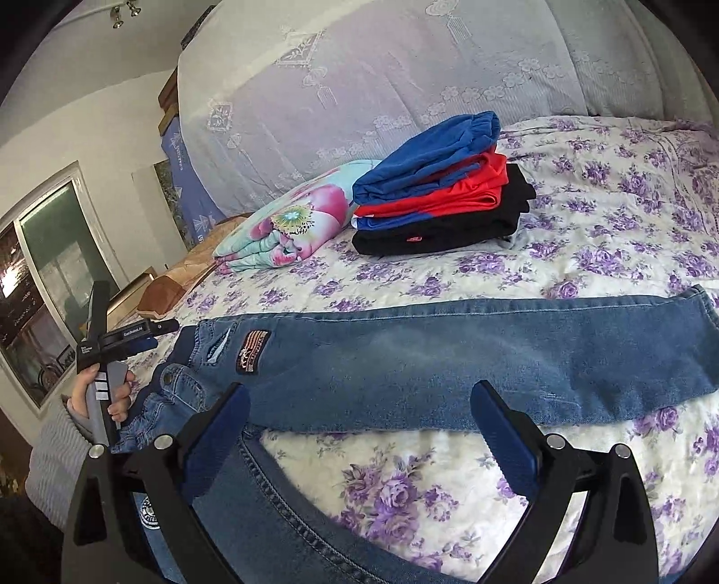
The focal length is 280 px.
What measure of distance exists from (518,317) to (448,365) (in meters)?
0.080

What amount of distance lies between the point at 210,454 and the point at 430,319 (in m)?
0.218

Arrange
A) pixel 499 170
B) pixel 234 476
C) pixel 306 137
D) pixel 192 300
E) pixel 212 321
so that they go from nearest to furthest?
pixel 234 476 → pixel 499 170 → pixel 212 321 → pixel 192 300 → pixel 306 137

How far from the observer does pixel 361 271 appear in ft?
1.401

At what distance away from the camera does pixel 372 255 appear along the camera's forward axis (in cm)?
45.4

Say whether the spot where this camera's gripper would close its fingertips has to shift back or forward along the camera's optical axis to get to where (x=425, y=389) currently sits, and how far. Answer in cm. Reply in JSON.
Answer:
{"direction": "forward", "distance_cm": 5.6}

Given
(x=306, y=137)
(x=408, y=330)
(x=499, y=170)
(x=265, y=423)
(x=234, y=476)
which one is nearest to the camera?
(x=234, y=476)

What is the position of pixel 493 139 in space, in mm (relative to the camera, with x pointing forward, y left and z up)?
(297, -182, 229)

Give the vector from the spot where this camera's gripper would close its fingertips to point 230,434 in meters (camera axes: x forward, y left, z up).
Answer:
(-0.043, 0.049, -0.011)

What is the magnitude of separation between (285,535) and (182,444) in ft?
0.367

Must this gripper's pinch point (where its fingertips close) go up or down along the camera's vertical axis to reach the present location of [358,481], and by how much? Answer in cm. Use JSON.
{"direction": "down", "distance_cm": 7.6}

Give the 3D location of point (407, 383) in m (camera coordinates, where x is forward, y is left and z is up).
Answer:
(0.196, -0.034, -0.056)

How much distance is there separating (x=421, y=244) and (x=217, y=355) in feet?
1.058

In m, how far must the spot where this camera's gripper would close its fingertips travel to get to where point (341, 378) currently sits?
0.097

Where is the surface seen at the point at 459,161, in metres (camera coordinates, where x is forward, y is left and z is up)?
(0.308, -0.128, 0.189)

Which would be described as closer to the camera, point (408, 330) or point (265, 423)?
point (265, 423)

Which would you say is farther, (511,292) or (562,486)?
(511,292)

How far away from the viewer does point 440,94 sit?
51.8 centimetres

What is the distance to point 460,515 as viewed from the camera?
0.111 m

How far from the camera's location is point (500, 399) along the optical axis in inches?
3.50

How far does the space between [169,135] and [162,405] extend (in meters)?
1.839

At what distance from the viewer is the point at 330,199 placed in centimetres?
57.5

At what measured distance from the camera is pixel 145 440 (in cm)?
23.0

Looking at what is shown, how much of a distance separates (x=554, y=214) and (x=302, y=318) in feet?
1.387

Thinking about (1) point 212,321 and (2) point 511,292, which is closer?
(2) point 511,292

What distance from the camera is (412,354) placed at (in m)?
0.220

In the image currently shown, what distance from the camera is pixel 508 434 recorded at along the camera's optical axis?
74 mm
